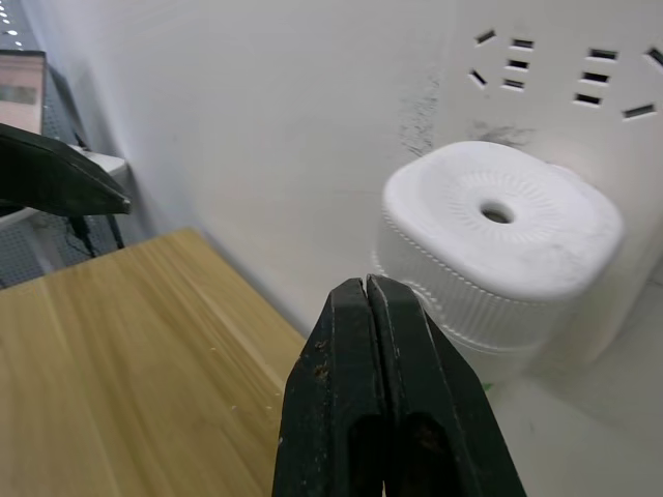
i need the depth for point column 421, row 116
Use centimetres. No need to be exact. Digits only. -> 19
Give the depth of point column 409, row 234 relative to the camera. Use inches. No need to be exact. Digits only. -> 4
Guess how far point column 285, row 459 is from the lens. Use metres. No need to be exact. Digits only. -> 0.05
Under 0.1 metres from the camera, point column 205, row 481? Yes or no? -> no
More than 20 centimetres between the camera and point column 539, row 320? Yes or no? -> no
